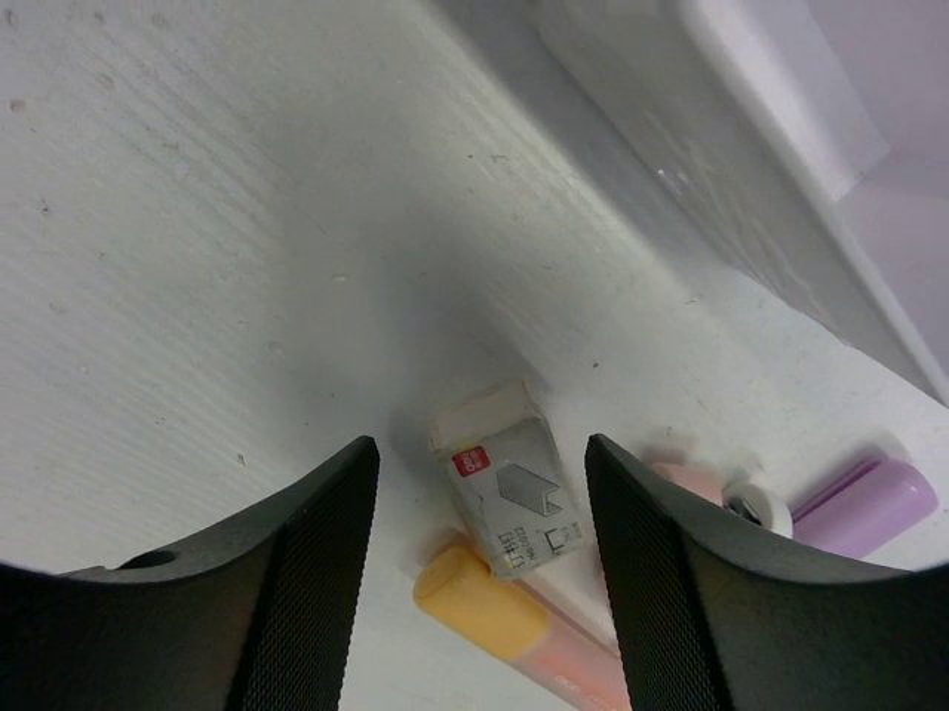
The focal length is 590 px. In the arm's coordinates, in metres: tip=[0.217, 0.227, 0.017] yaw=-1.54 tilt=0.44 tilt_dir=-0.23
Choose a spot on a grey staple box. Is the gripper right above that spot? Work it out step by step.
Grey staple box: pixel (512, 496)
Spot straight below the gripper: (478, 422)
Gap right in the picture ~ 0.008 m
Gap up in the picture ~ -0.020 m
Picture right, in the arm's axes = (cos(yaw), sin(yaw)) = (cos(-1.54), sin(-1.54)) = (0.031, -1.000)
Picture up, in the arm's axes = (-sin(yaw), cos(yaw)) = (1.000, 0.031)
Move = gap right * picture right + gap up * picture up = 0.008 * (0.031, -1.000) + (-0.020) * (1.000, 0.031) = (-0.020, -0.009) m
Goal = tip + move = (0.217, 0.227) + (-0.020, -0.009) = (0.197, 0.218) m
Length of the move = sqrt((-0.020)**2 + (-0.009)**2) = 0.022 m
Lined up (within 0.02 m)? 0.022 >= 0.02, so no
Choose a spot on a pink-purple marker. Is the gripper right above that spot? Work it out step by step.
Pink-purple marker: pixel (868, 502)
Spot straight below the gripper: (478, 422)
Gap right in the picture ~ 0.124 m
Gap up in the picture ~ -0.038 m
Picture right, in the arm's axes = (cos(yaw), sin(yaw)) = (cos(-1.54), sin(-1.54)) = (0.031, -1.000)
Picture up, in the arm's axes = (-sin(yaw), cos(yaw)) = (1.000, 0.031)
Move = gap right * picture right + gap up * picture up = 0.124 * (0.031, -1.000) + (-0.038) * (1.000, 0.031) = (-0.034, -0.125) m
Goal = tip + move = (0.217, 0.227) + (-0.034, -0.125) = (0.183, 0.102) m
Length of the move = sqrt((-0.034)**2 + (-0.125)**2) = 0.130 m
Lined up (within 0.02 m)? 0.130 >= 0.02, so no
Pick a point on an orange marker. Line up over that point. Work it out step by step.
Orange marker: pixel (497, 613)
Spot straight below the gripper: (478, 422)
Gap right in the picture ~ 0.005 m
Gap up in the picture ~ -0.064 m
Picture right, in the arm's axes = (cos(yaw), sin(yaw)) = (cos(-1.54), sin(-1.54)) = (0.031, -1.000)
Picture up, in the arm's axes = (-sin(yaw), cos(yaw)) = (1.000, 0.031)
Move = gap right * picture right + gap up * picture up = 0.005 * (0.031, -1.000) + (-0.064) * (1.000, 0.031) = (-0.064, -0.007) m
Goal = tip + move = (0.217, 0.227) + (-0.064, -0.007) = (0.153, 0.220) m
Length of the move = sqrt((-0.064)**2 + (-0.007)**2) = 0.064 m
Lined up to begin with (within 0.02 m)? 0.064 >= 0.02, so no
